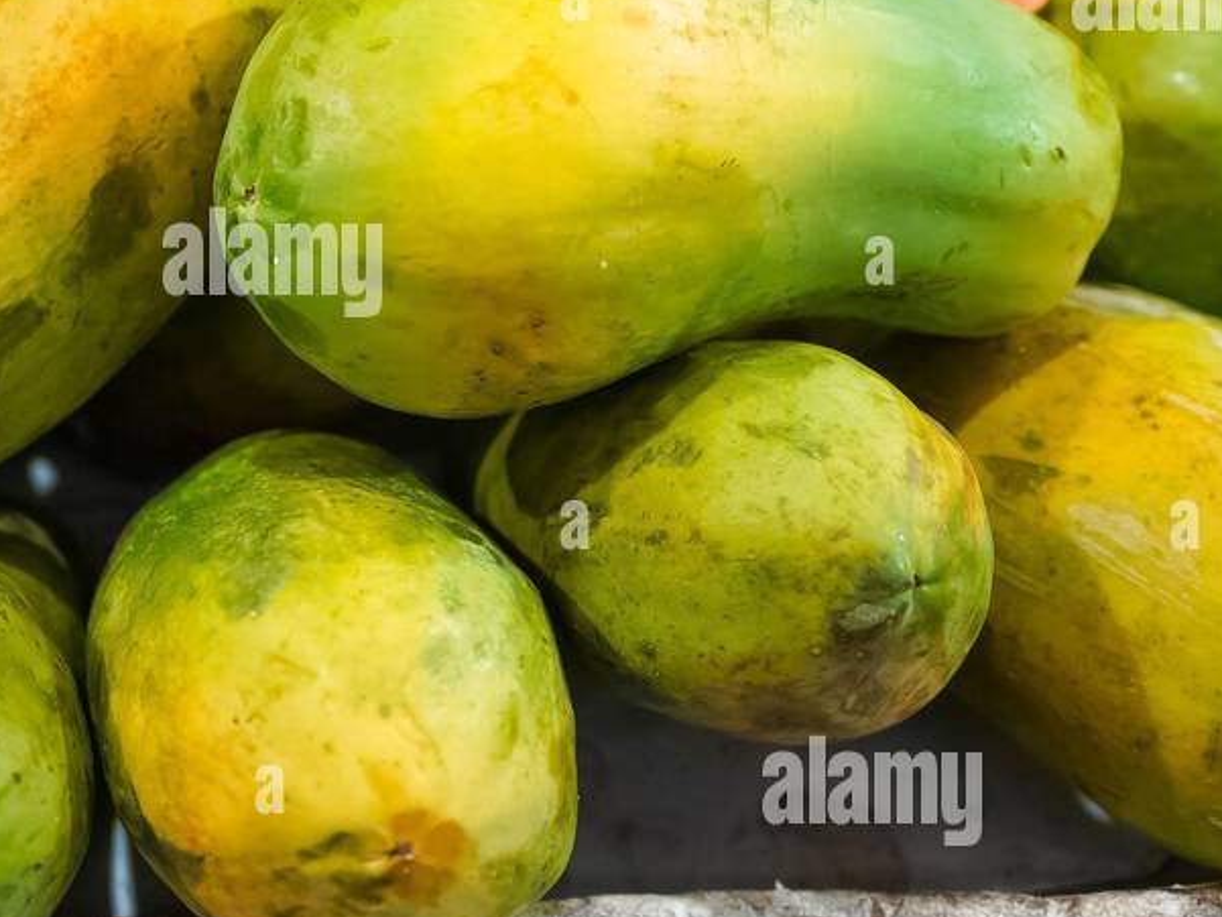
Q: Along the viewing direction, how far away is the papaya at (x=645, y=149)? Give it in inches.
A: Roughly 29.1 inches
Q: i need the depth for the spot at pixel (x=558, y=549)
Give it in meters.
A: Roughly 0.801 meters
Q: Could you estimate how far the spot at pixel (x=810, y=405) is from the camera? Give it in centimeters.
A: Roughly 76.7 centimeters
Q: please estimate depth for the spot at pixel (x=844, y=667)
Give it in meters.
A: Roughly 0.757 meters
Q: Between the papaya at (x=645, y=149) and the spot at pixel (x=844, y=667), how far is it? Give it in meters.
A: Roughly 0.159 meters
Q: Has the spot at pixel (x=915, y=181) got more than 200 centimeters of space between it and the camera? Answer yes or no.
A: No
